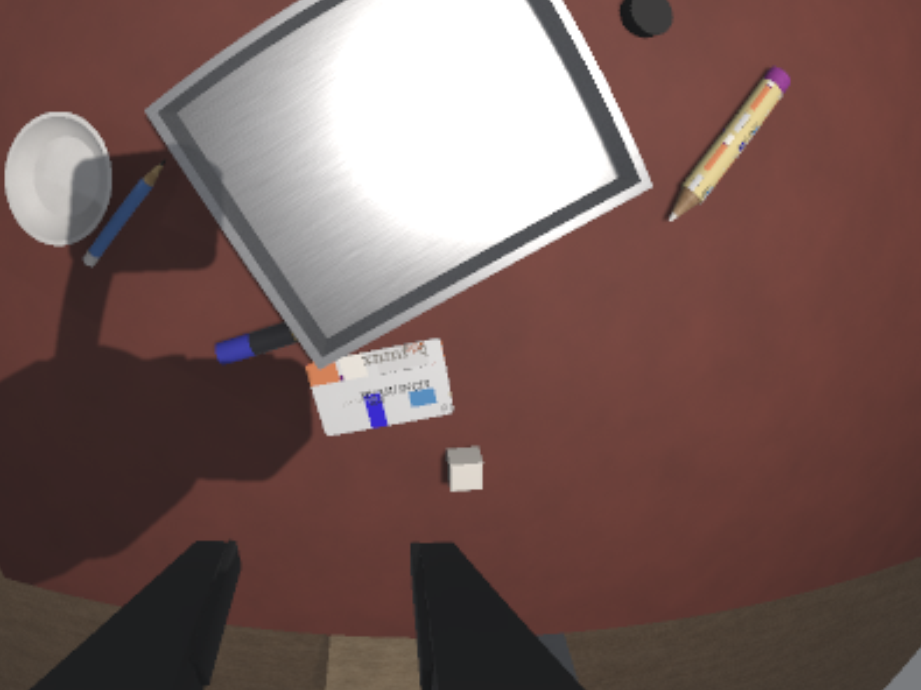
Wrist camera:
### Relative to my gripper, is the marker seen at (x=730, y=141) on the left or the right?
Right

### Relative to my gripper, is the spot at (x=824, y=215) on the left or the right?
Right

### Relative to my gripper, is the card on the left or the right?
Right

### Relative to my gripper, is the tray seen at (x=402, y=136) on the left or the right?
Right

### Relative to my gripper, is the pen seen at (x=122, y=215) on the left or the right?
Left

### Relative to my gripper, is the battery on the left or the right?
Left

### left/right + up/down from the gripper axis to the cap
Right 16.0cm; up 16.0cm

